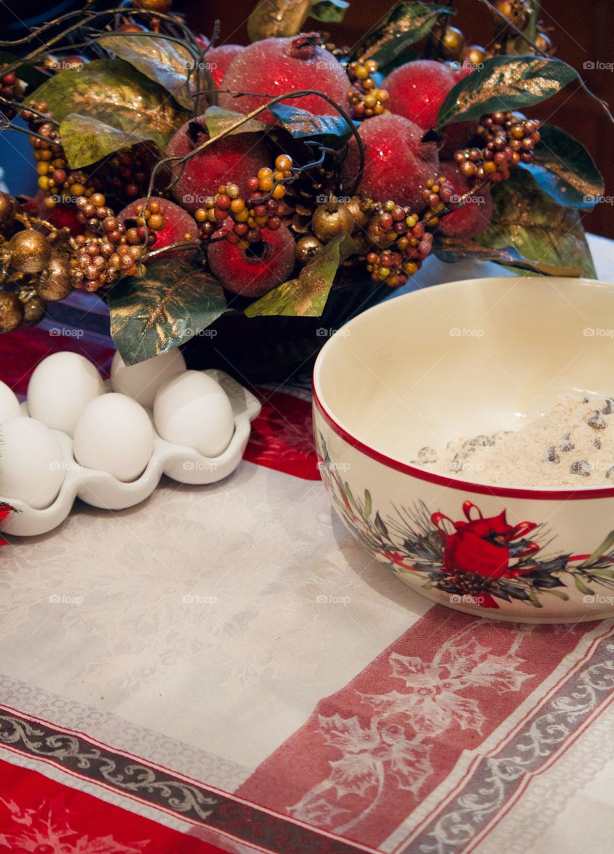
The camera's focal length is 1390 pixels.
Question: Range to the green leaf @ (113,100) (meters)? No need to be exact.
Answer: About 0.85 meters from the camera.

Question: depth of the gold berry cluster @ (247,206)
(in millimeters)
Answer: I'd estimate 774 millimeters.

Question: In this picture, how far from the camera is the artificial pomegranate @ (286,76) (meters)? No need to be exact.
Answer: It's about 0.82 meters away.

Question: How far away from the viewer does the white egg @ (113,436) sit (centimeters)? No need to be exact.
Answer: The white egg @ (113,436) sits about 79 centimeters away.

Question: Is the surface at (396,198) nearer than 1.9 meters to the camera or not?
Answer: yep

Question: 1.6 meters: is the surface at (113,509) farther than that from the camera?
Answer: nope

